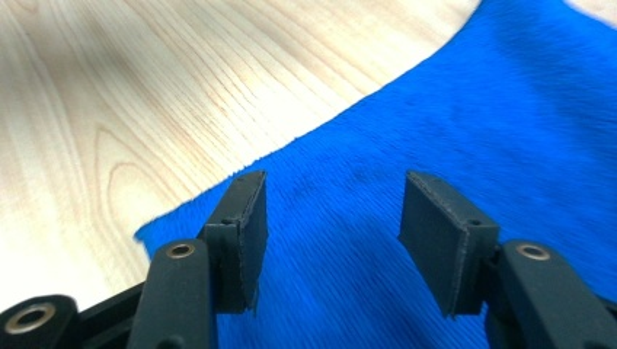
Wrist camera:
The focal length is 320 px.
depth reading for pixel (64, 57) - 19.8 cm.
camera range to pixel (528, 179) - 13.6 cm.
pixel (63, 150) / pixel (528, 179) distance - 22.1 cm.
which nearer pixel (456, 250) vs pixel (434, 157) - Pixel (456, 250).
